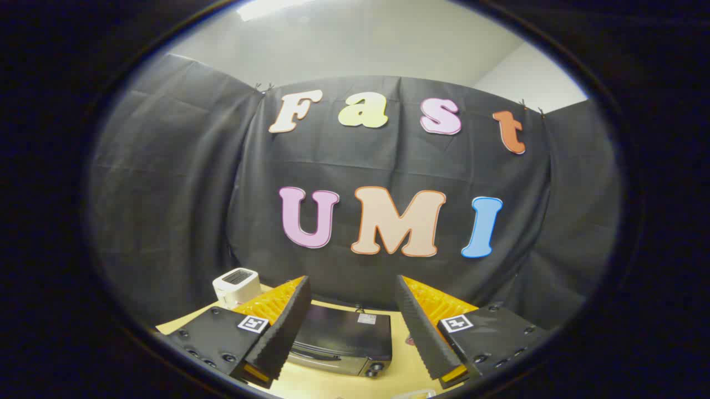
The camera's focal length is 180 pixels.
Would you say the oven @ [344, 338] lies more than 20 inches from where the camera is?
No.
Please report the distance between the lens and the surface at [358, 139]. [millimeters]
Roughly 763 millimeters from the viewpoint.
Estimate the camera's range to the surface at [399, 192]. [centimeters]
72.3 centimeters.
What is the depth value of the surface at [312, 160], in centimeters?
That's 80.6 centimeters.
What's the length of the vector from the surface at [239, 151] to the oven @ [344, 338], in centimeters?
The distance is about 117.6 centimeters.
